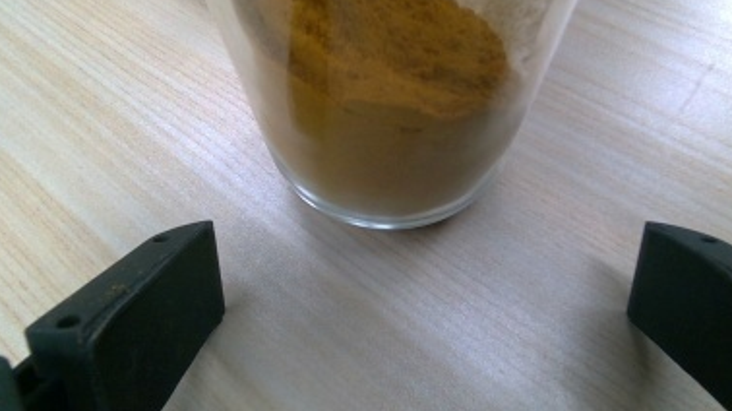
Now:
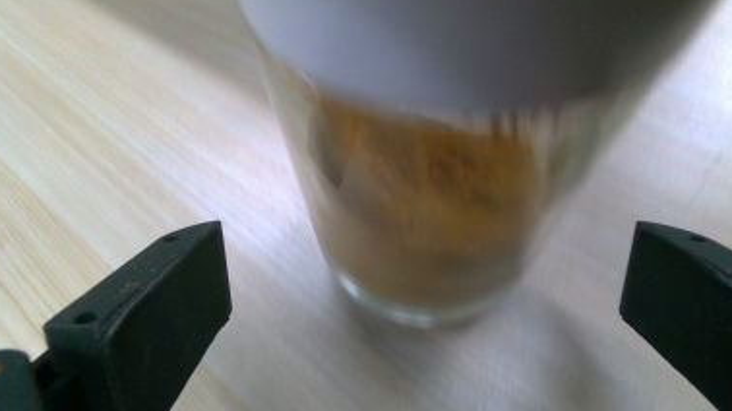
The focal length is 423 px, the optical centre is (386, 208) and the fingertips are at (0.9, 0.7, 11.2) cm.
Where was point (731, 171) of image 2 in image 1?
[725, 80]
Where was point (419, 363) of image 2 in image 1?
[380, 276]
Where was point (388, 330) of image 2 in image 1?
[346, 241]
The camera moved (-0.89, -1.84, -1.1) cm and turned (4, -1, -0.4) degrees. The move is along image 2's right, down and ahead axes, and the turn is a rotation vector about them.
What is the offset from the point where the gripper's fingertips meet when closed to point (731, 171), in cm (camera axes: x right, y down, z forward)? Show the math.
Match in image 1: (725, 80)
Lens distortion: small
Corrected for the turn = (725, 80) rotated by (-4, 1, 0.4) degrees = (732, 112)
Disparity in y = 112 - 171 = -59 px
Pixels from centre = 112 - 208 = -96 px
Depth = (focal length * move down - pixels from centre * move ahead) / disparity = (423 * (-1.84) - (-96) * (-1.1)) / (-59) = (-778.32 - 105.6) / (-59) = -883.92 / (-59) = 15.0 cm
Right of the camera ≈ 12.4 cm
Down from the camera ≈ -1.3 cm
Offset = (right, down, depth) - fingertips = (12.4, -1.3, 15.0) - (0.9, 0.7, 11.2) = (11.5, -2.0, 3.8) cm
Would the fingertips close on that exact spot? no
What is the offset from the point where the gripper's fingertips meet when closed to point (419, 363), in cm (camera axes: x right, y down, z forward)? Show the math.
Match in image 1: (380, 276)
Lens distortion: small
Corrected for the turn = (380, 276) rotated by (-4, 1, 0.4) degrees = (387, 307)
Disparity in y = 307 - 363 = -56 px
Pixels from centre = 307 - 208 = 99 px
Depth = (focal length * move down - pixels from centre * move ahead) / disparity = (423 * (-1.84) - 99 * (-1.1)) / (-56) = (-778.32 - (-108.9)) / (-56) = -669.42 / (-56) = 12.0 cm
Right of the camera = (x - centre x) * depth / focal length = (419 - 386) * 12.0 / 423 = 0.9 cm
Down from the camera = (y - centre y) * depth / focal length = (363 - 208) * 12.0 / 423 = 4.4 cm
Offset = (right, down, depth) - fingertips = (0.9, 4.4, 12.0) - (0.9, 0.7, 11.2) = (0.0, 3.7, 0.8) cm
Would the fingertips close on that exact spot? no
